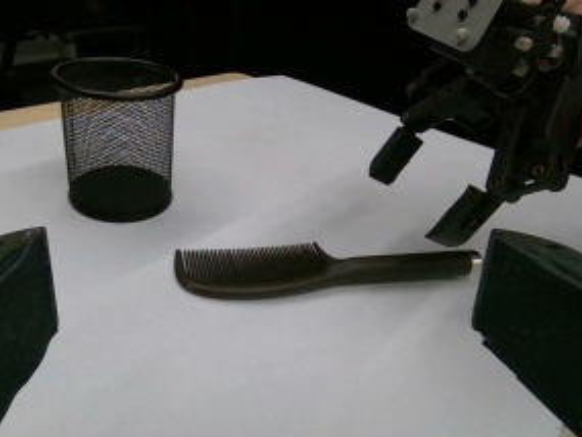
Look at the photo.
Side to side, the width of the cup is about 75 mm.
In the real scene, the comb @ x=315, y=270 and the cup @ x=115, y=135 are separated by 163 mm, point to point.
